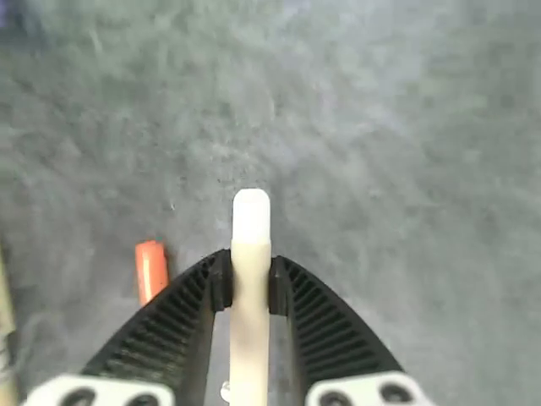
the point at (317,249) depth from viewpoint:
6 in
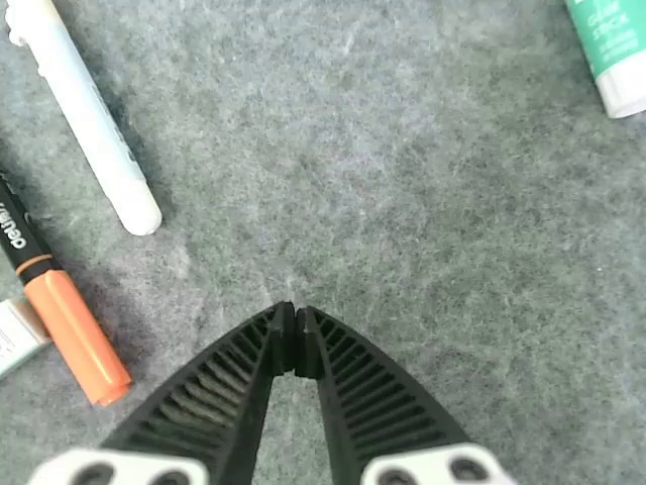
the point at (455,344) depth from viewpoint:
5 in
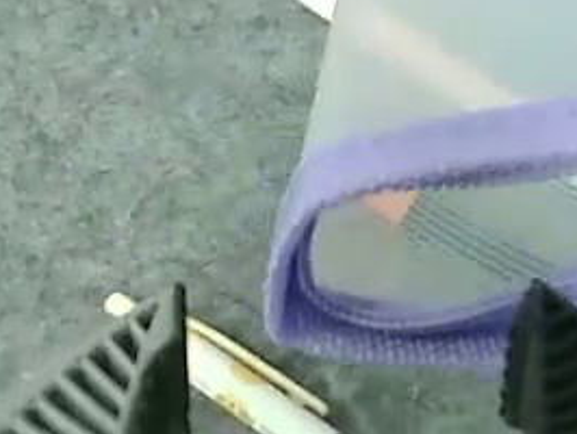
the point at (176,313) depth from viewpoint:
4 in
